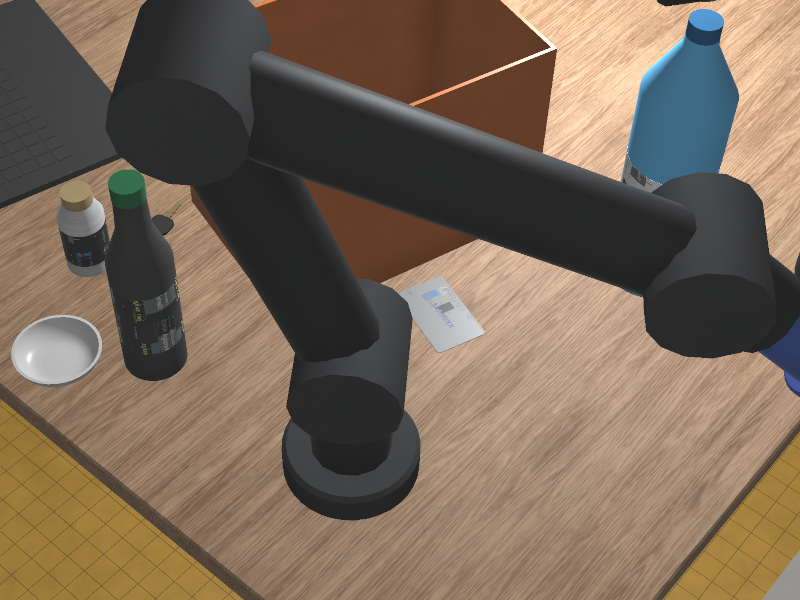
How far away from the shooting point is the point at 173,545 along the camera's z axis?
2.199 metres

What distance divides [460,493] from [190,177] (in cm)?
44.5

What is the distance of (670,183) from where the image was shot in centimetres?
102.7

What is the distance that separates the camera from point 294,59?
139.9 centimetres

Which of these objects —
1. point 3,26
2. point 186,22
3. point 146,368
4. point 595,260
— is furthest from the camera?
point 3,26

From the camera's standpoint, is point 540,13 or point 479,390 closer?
point 479,390

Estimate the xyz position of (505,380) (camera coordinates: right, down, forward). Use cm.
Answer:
(10.0, 7.6, 131.6)

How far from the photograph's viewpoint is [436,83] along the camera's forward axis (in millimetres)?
1528

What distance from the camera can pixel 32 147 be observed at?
1.490 meters

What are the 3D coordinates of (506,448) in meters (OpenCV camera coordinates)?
(0.097, 0.135, 1.264)

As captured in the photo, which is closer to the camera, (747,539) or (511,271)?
(511,271)

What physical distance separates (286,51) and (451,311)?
30.7cm

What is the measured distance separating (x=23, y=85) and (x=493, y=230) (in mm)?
794

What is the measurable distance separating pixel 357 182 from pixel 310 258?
9.8 cm

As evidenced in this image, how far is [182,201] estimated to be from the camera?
4.793ft

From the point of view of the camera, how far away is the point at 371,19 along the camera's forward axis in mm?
1422

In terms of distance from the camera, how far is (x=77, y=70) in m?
1.577
